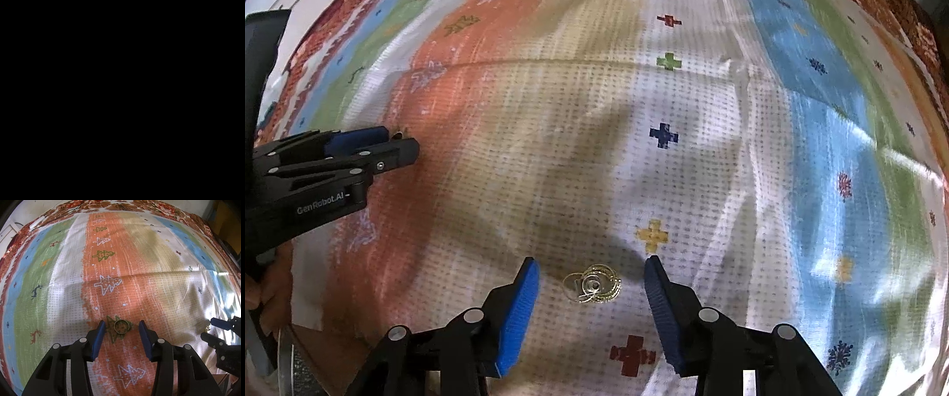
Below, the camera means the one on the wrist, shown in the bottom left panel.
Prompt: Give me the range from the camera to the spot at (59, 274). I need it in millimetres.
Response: about 145 millimetres

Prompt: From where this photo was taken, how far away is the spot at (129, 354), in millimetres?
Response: about 104 millimetres

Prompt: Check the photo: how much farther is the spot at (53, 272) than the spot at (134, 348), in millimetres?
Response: about 38 millimetres

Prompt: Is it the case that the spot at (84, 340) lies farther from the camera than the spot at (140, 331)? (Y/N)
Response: N

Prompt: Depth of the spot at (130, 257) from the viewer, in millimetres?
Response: about 170 millimetres

